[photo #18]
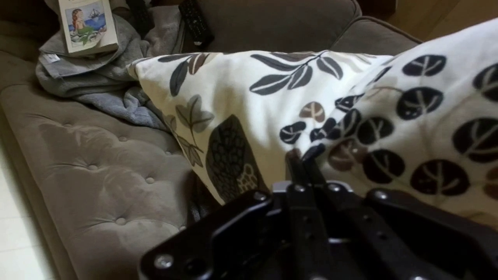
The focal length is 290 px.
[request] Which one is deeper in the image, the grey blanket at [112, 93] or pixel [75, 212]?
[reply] The grey blanket at [112, 93]
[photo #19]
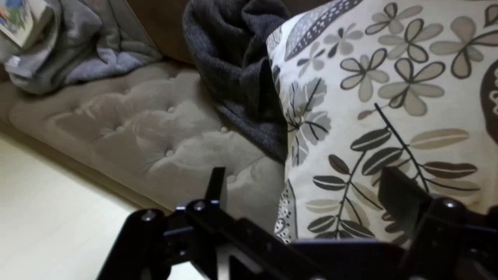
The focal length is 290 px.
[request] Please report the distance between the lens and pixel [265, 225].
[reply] ~51.0 cm
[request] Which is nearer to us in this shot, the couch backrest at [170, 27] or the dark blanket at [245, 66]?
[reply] The dark blanket
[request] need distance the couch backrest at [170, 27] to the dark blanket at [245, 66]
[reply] ~25.8 cm
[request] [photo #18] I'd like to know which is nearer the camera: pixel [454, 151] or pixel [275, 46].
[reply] Pixel [454, 151]
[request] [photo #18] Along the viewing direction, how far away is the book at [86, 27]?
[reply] ~78.8 cm
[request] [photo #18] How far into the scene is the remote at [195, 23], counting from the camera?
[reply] ~78.7 cm
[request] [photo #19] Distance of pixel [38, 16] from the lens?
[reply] ~70.8 cm
